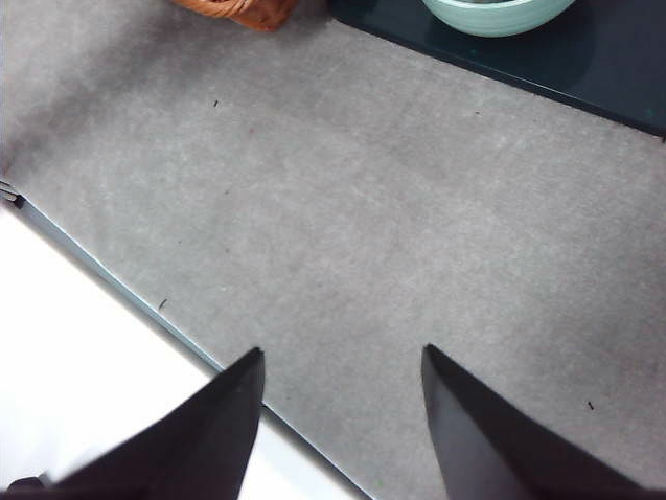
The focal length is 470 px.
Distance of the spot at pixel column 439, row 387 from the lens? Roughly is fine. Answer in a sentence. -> The camera is 10 cm from the spot at pixel column 439, row 387.
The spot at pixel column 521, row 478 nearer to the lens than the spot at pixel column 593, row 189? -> Yes
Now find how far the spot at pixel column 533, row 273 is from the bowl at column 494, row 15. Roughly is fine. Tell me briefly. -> About 14 cm apart.
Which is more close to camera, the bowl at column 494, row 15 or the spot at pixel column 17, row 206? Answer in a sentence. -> The bowl at column 494, row 15 is in front.
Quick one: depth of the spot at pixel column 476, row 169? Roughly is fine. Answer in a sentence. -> The spot at pixel column 476, row 169 sits about 29 cm away.
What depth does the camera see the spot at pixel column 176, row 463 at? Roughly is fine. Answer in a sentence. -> I'd say 7 cm.
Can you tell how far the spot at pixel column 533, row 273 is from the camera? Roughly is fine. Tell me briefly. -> Looks like 26 cm.
